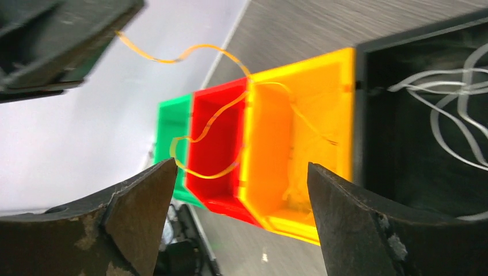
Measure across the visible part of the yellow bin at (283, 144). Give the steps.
Real span ≈ 18.2 cm
Edge pixels: (290, 236), (305, 60)
Span in pixels = √((305 − 290)² + (236 − 60)²) = 177 px
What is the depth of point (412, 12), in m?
0.240
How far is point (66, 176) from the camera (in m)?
0.579
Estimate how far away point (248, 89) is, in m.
0.283
